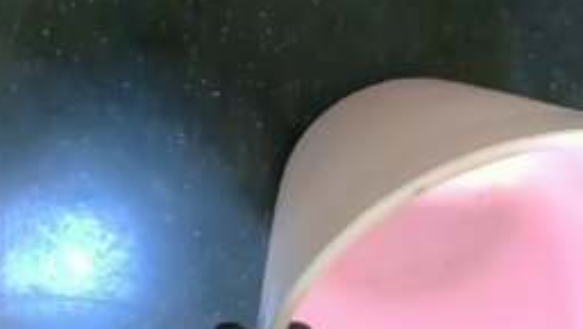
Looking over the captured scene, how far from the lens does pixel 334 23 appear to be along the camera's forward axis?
6.34 inches

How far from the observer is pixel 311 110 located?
165 mm

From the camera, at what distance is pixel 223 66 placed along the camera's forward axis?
155mm

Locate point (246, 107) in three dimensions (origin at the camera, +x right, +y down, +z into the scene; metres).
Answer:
(-0.010, -0.012, 0.160)

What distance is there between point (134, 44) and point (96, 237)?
4.2cm

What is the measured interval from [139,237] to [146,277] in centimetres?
1.0

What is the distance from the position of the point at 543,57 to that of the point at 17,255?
130 millimetres

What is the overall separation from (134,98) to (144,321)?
0.170 feet

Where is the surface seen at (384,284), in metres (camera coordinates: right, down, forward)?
(0.019, 0.025, 0.157)

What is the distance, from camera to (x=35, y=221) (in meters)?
0.150

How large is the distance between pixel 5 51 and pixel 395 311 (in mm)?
93

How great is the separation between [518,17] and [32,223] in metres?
0.120

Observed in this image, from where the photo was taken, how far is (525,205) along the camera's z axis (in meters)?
0.152

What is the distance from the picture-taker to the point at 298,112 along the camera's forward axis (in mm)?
164

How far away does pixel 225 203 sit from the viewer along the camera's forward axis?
165 millimetres

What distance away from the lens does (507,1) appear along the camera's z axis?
0.572ft

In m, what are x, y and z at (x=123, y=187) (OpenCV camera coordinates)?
(-0.036, 0.005, 0.155)

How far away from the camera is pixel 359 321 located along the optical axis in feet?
0.492
